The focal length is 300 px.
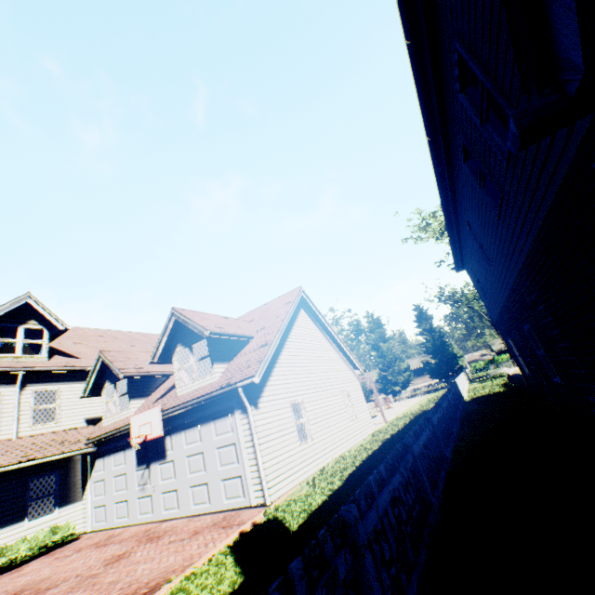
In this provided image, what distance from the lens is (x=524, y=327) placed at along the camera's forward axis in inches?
332

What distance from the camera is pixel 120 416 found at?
12.8 meters

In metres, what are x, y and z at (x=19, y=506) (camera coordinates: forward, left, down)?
(11.17, 10.46, 7.84)

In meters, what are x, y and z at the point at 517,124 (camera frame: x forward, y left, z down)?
(1.51, -1.12, -0.88)

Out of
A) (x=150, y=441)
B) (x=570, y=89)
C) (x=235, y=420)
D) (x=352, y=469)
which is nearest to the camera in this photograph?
(x=570, y=89)

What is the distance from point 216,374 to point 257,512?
4.37m

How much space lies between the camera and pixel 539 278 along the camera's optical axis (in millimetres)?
5383

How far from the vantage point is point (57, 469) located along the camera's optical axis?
41.0 feet

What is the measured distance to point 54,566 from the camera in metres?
8.90

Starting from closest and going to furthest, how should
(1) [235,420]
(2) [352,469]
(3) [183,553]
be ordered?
(3) [183,553]
(2) [352,469]
(1) [235,420]

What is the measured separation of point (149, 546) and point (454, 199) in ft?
43.7

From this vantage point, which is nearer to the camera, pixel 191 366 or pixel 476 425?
pixel 476 425

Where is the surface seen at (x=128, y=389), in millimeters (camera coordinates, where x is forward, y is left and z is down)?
(12898, 7316, 3970)

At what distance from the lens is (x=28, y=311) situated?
14.1m

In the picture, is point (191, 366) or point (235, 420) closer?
point (235, 420)

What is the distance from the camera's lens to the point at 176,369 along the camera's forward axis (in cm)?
1162

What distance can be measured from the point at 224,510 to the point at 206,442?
2069 mm

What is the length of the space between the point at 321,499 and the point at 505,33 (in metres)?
8.59

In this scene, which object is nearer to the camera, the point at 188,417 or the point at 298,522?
the point at 298,522

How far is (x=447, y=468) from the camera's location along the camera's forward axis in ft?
21.2

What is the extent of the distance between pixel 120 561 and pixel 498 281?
12.8m

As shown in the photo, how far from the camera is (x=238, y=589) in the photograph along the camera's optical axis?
4234 mm

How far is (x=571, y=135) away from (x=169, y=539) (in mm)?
11424
